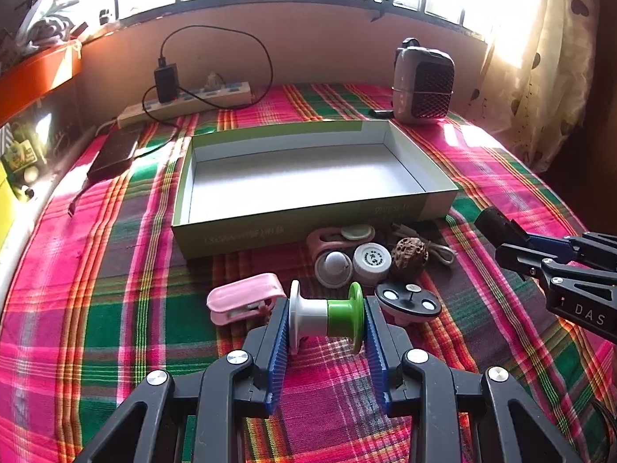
Query: To tow the pink clip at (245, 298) over to the white cap at (373, 259), which way should the robot drag it, left or right?
1: left
2: right
Result: 2
Query: Panning a tight window horizontally from the white cap at (373, 259) toward the pink clip: is that a pan to the right or left?
1: right
2: left
Result: 2
